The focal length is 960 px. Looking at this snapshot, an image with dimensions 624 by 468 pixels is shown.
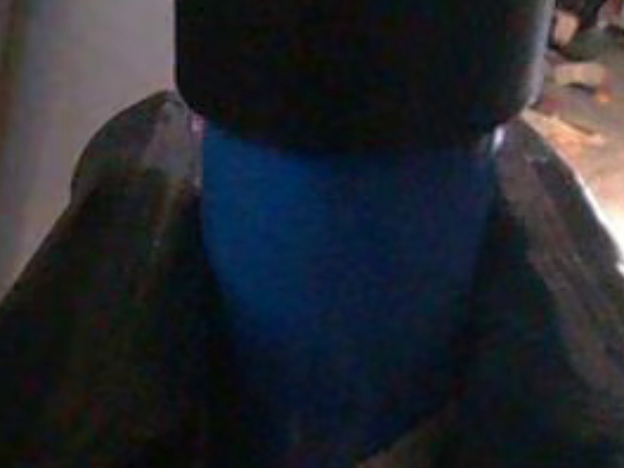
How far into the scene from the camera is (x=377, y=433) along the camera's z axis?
73 mm

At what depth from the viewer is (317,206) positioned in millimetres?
63

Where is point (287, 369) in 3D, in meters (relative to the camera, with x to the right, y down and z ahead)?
(-0.002, 0.009, 0.070)

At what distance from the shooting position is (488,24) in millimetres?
59

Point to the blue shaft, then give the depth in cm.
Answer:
(332, 244), 6.4 cm

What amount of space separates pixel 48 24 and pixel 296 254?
0.920 m

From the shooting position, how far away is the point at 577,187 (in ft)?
0.248

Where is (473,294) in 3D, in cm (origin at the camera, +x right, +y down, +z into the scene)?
(1.2, 0.4, 7.3)

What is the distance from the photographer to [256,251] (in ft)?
0.218

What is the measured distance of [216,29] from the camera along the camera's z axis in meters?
0.060

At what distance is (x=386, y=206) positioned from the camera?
6.3cm

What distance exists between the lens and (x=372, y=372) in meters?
0.070

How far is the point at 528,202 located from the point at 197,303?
0.085ft

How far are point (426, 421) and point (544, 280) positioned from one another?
1.5 cm
